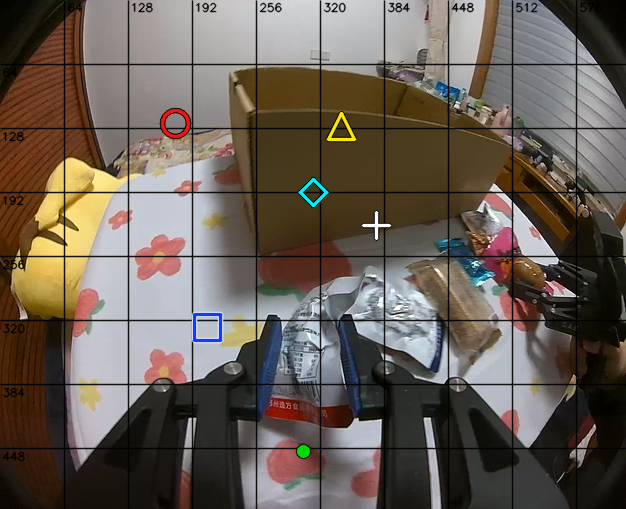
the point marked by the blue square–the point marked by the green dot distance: 0.106 m.
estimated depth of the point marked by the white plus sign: 0.225 m.
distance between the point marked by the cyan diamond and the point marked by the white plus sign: 0.086 m.
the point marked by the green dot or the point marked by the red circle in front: The point marked by the green dot.
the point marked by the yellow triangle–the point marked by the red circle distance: 2.005 m.
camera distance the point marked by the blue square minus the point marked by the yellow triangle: 0.028 m.
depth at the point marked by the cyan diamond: 0.166 m.
